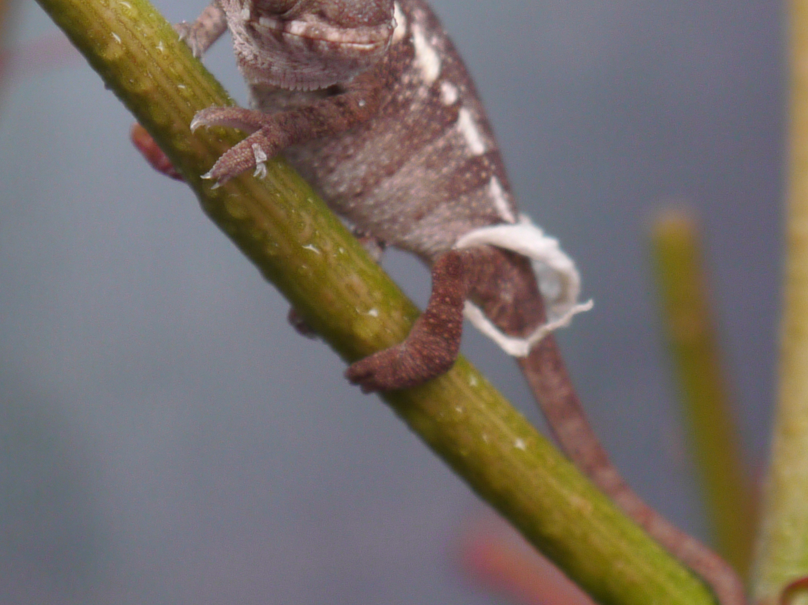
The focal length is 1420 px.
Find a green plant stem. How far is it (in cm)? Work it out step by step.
Pixel: (704, 386)
Opposite edges: (666, 212), (740, 569)
Apparent size = sqrt((740 - 666)^2 + (569 - 212)^2) = 365 px
True size: about 2.2 cm
Distance from the camera = focal length * true size / apparent size = 1420 * 2.2 / 365 = 8.6 cm
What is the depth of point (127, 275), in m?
0.102
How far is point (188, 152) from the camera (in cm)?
5.0
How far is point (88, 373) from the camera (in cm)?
10.0
